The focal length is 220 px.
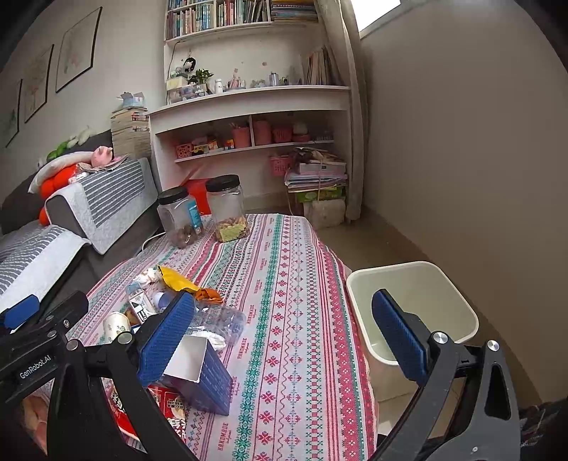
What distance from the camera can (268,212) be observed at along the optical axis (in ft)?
4.66

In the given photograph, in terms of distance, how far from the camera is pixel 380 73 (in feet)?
2.48

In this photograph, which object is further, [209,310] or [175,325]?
[209,310]

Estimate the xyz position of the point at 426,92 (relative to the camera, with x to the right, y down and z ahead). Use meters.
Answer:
(0.504, -0.494, 0.529)

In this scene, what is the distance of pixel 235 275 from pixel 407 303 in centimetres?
41.3

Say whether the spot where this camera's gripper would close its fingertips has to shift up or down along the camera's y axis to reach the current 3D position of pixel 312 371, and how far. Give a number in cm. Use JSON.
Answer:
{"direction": "down", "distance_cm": 14.9}

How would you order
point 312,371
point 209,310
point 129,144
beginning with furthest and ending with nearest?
point 129,144
point 209,310
point 312,371

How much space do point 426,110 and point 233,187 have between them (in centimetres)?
71.4

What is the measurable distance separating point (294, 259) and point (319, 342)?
0.728ft

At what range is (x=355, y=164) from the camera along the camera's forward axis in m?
1.02

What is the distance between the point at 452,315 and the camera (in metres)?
0.31

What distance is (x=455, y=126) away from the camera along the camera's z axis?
460 mm

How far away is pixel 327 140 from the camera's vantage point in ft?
3.94

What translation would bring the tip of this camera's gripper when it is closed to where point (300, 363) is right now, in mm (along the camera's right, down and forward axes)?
(20, 144, 129)

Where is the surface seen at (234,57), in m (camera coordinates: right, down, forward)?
(-0.319, -1.124, 1.053)

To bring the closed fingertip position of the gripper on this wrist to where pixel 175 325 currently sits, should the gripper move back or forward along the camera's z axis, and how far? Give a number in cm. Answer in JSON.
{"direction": "back", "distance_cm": 4.5}

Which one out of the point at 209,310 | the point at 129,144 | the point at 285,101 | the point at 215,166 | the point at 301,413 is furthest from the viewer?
the point at 215,166

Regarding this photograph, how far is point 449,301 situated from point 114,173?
130.3cm

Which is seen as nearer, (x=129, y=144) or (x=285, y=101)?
(x=285, y=101)

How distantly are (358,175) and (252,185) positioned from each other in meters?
0.72

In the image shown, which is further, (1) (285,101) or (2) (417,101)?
(1) (285,101)

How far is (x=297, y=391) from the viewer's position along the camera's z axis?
0.22m

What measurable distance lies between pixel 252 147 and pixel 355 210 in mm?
673

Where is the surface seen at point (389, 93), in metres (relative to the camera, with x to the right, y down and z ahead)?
(0.469, -0.618, 0.750)

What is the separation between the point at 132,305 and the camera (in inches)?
10.61

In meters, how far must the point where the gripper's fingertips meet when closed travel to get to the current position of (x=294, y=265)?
0.34

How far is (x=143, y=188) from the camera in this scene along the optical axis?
105.8 cm
